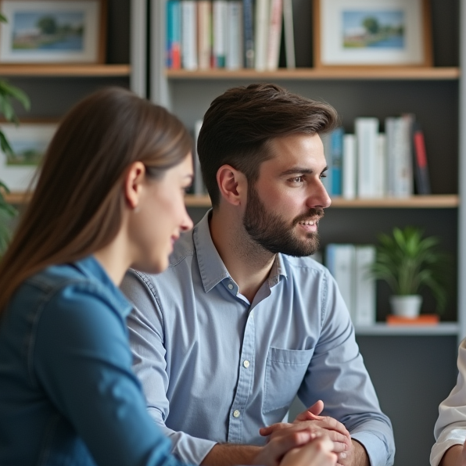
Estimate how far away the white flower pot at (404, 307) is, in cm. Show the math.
Opposite edges: (390, 302), (422, 302)
True size ≈ 12.1 cm
Size in pixels = 422 − 390 = 32 px
Focal length ≈ 850 px
Distance = focal length × true size / size in pixels = 850 × 12.1 / 32 = 321.4 cm
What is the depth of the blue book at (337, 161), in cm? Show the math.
Opposite edges: (336, 128), (335, 196)
True size ≈ 25.7 cm
Size in pixels = √((336 − 335)² + (196 − 128)²) = 68 px
Distance = focal length × true size / size in pixels = 850 × 25.7 / 68 = 321.2 cm
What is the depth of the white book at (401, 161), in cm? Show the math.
Opposite edges: (399, 116), (399, 198)
True size ≈ 31.0 cm
Size in pixels = 198 − 116 = 82 px
Distance = focal length × true size / size in pixels = 850 × 31.0 / 82 = 321.3 cm
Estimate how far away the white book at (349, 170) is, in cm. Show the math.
Opposite edges: (349, 134), (349, 199)
True size ≈ 24.7 cm
Size in pixels = 199 − 134 = 65 px
Distance = focal length × true size / size in pixels = 850 × 24.7 / 65 = 323.0 cm
